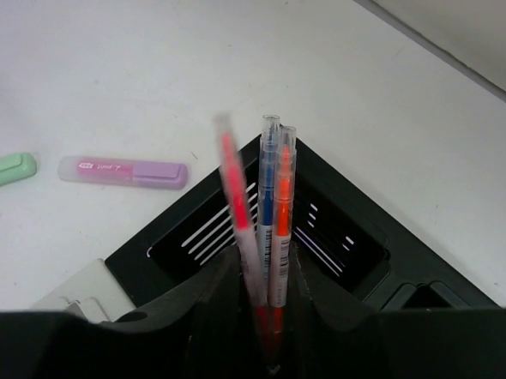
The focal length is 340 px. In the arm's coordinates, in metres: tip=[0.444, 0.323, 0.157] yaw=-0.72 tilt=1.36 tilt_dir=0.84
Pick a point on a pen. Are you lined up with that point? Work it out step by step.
Pen: pixel (268, 162)
Spot straight below the gripper: (266, 270)
Error right in the image ≈ 0.002 m
Error up in the image ≈ 0.040 m
Image right, in the arm's axes = (cos(yaw), sin(yaw)) = (cos(-0.72), sin(-0.72)) = (0.752, -0.659)
Image up, in the arm's axes = (-sin(yaw), cos(yaw)) = (0.659, 0.752)
Move = error right × image right + error up × image up = 0.002 × (0.752, -0.659) + 0.040 × (0.659, 0.752) = (0.028, 0.029) m
Target = tip + move = (0.444, 0.323) + (0.028, 0.029) = (0.472, 0.352) m
Distance to move = √(0.028² + 0.029²) = 0.040 m
Lined up (within 0.02 m)? 0.040 ≥ 0.02, so no
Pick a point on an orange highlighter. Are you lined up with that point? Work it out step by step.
Orange highlighter: pixel (285, 171)
Spot straight below the gripper: (266, 270)
Error right in the image ≈ 0.009 m
Error up in the image ≈ 0.035 m
Image right, in the arm's axes = (cos(yaw), sin(yaw)) = (cos(-0.72), sin(-0.72)) = (0.752, -0.659)
Image up, in the arm's axes = (-sin(yaw), cos(yaw)) = (0.659, 0.752)
Move = error right × image right + error up × image up = 0.009 × (0.752, -0.659) + 0.035 × (0.659, 0.752) = (0.030, 0.020) m
Target = tip + move = (0.444, 0.323) + (0.030, 0.020) = (0.474, 0.343) m
Distance to move = √(0.030² + 0.020²) = 0.036 m
Lined up (within 0.02 m)? 0.036 ≥ 0.02, so no
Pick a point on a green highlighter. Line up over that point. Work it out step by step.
Green highlighter: pixel (18, 166)
Spot straight below the gripper: (266, 270)
Error right in the image ≈ -0.226 m
Error up in the image ≈ 0.125 m
Image right, in the arm's axes = (cos(yaw), sin(yaw)) = (cos(-0.72), sin(-0.72)) = (0.752, -0.659)
Image up, in the arm's axes = (-sin(yaw), cos(yaw)) = (0.659, 0.752)
Move = error right × image right + error up × image up = -0.226 × (0.752, -0.659) + 0.125 × (0.659, 0.752) = (-0.088, 0.243) m
Target = tip + move = (0.444, 0.323) + (-0.088, 0.243) = (0.356, 0.566) m
Distance to move = √((-0.088)² + 0.243²) = 0.258 m
Lined up to begin with (within 0.02 m)? 0.258 ≥ 0.02, so no
